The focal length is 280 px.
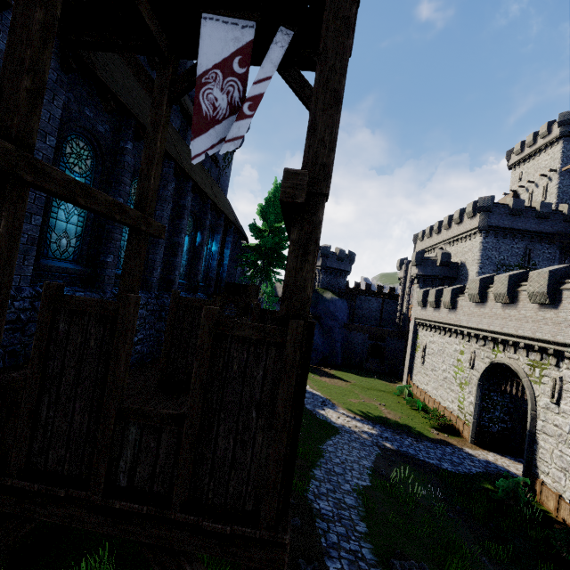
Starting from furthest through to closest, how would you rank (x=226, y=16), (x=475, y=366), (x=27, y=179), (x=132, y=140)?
(x=475, y=366)
(x=132, y=140)
(x=226, y=16)
(x=27, y=179)

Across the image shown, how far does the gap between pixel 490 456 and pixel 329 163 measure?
24.7 m

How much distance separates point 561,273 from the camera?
600 inches

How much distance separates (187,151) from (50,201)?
35.7 ft

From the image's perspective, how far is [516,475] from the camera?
56.8 ft

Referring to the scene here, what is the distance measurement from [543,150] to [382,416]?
46.8 m

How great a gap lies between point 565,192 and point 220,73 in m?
52.1

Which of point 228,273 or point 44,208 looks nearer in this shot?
point 44,208

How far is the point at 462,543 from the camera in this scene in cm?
991

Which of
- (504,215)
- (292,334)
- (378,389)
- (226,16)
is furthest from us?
(504,215)

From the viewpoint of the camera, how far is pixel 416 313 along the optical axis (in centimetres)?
3338

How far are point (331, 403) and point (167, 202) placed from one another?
20.7 m

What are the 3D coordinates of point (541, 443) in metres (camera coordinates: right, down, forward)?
(13.83, 8.55, 15.34)

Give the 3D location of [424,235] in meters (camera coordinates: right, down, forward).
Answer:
(24.50, -8.69, 50.09)

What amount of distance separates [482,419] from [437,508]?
12261 mm

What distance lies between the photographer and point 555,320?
15.1 meters

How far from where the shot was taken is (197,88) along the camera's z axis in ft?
19.6

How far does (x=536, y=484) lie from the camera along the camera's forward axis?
15133 mm

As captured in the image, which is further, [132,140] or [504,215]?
[504,215]

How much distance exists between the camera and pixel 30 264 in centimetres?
681

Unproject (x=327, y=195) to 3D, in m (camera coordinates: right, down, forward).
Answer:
(0.47, -1.00, 3.18)

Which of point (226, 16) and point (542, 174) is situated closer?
point (226, 16)

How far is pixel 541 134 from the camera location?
42031 mm
